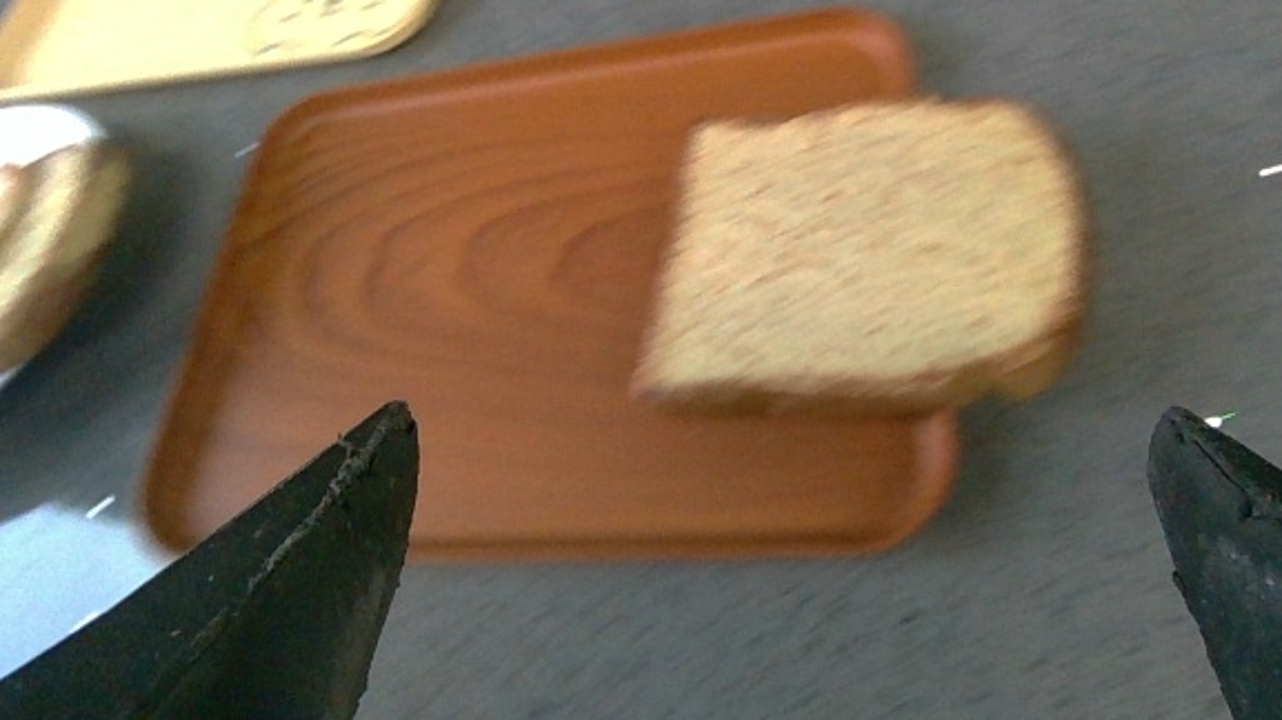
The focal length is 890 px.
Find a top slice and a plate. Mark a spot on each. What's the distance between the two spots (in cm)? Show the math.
Top slice: pixel (876, 256), depth ≈ 28.9 cm
Plate: pixel (441, 250), depth ≈ 37.2 cm
Gap across the image ≈ 16.7 cm
Depth gap = 37.2 - 28.9 = 8.3 cm
Distance = √(gap across the image² + depth gap²) = √(16.7² + 8.3²) = 18.6 cm
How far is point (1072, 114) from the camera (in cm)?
33.3
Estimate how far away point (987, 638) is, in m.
0.253
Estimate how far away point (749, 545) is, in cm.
28.1
